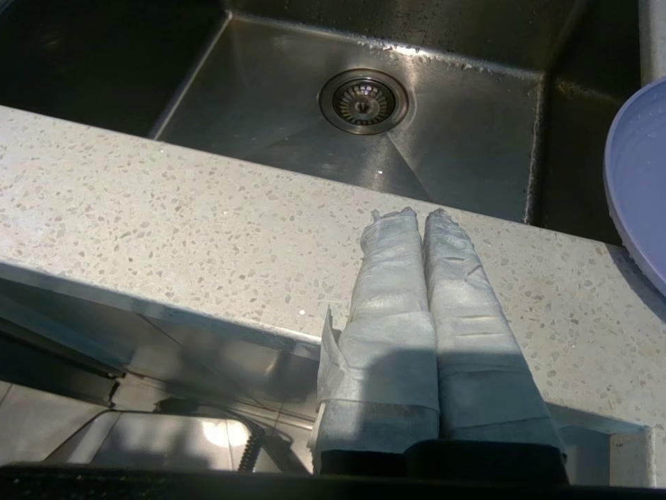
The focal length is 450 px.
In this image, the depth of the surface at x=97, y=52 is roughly 0.490 meters.
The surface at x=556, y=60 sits 0.596 meters from the camera.
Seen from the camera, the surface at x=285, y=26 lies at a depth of 0.708 meters.
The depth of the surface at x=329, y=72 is 0.663 meters.
